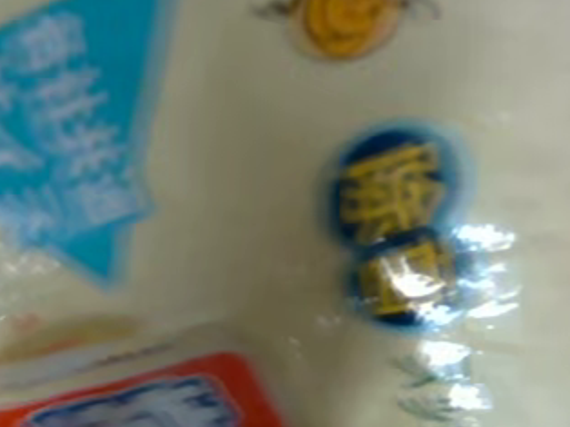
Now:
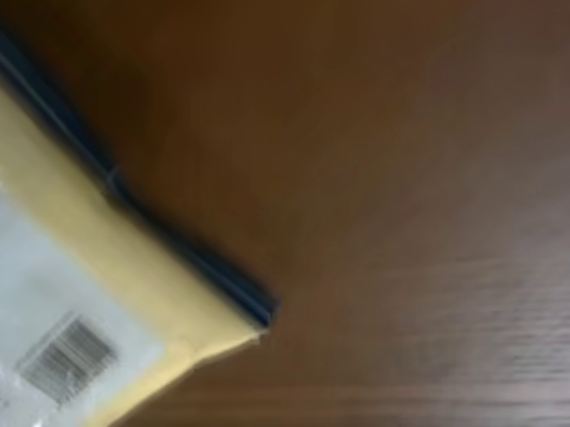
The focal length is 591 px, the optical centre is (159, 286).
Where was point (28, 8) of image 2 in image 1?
out of view
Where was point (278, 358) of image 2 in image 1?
out of view
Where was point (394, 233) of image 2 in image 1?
out of view
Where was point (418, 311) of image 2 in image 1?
out of view
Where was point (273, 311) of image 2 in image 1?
out of view
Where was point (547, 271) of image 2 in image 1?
out of view
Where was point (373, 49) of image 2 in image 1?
out of view
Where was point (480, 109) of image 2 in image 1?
out of view
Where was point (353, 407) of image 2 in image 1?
out of view
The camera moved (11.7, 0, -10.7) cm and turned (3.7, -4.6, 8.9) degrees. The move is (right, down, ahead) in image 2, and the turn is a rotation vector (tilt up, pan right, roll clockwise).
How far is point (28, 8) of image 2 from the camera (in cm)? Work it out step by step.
In image 1: out of view, so can't triangulate
Estimated depth ≈ 15.2 cm
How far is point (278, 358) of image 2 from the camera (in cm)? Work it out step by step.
In image 1: out of view, so can't triangulate
Estimated depth ≈ 18.7 cm
